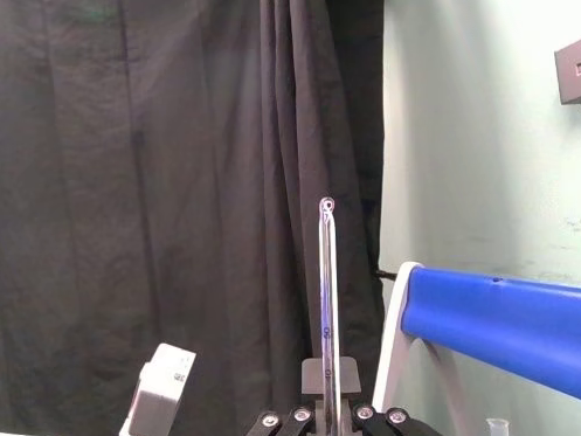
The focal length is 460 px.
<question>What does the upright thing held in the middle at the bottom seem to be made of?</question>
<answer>It looks like shiny metal.</answer>
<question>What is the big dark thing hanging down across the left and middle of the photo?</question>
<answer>A curtain</answer>
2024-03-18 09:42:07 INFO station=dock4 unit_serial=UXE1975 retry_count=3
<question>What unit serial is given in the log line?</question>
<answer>UXE1975</answer>
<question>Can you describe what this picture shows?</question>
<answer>A gripper holds up a shiny, slender rod with a rounded end in front of a dark hanging curtain, with a pale wall, a white frame with a blue panel and a small white box-like object around it.</answer>
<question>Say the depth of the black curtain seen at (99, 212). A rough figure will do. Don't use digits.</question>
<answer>One hundred fifteen centimetres.</answer>
